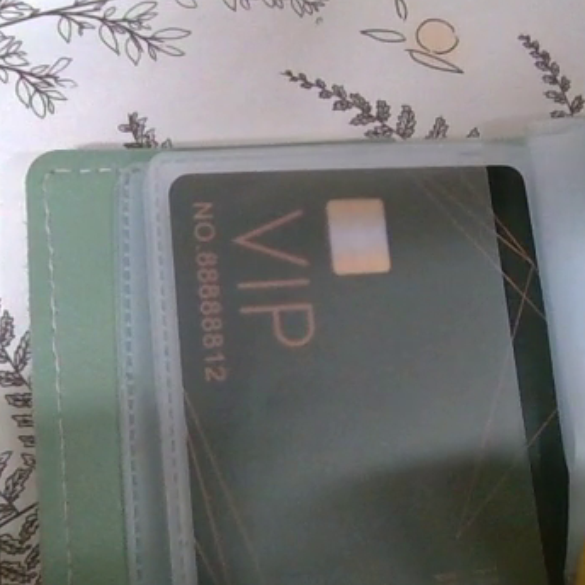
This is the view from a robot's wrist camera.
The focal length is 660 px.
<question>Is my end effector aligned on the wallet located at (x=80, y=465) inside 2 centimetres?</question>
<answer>Nope.</answer>
